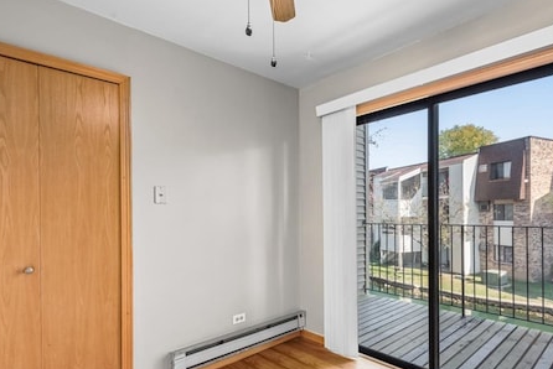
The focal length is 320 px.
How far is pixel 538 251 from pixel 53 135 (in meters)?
3.08

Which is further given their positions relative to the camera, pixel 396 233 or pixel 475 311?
pixel 396 233

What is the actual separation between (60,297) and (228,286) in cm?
111

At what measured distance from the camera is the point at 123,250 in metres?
2.24

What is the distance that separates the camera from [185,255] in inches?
98.0

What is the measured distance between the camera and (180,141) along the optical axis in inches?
100

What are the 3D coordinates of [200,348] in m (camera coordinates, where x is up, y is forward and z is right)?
(-1.25, 2.39, -0.56)

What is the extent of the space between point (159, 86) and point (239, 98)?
0.67 metres

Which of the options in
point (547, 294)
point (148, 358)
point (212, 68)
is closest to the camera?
point (547, 294)

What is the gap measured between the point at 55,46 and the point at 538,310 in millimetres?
3618

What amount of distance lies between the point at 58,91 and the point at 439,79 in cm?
237

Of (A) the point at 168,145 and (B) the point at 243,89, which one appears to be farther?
(B) the point at 243,89

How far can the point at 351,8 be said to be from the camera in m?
2.03

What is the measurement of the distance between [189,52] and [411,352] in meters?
3.02

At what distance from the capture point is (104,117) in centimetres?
228

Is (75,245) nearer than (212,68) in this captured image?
Yes

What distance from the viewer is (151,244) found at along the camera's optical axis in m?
2.36

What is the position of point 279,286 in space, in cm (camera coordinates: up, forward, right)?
(-100, 300, 5)

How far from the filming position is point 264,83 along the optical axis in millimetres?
3103

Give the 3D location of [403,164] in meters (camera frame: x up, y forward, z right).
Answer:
(0.17, 2.62, 1.11)

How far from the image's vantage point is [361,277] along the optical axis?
3340mm

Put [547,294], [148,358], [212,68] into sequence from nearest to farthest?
[547,294] < [148,358] < [212,68]

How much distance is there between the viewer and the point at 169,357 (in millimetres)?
2316
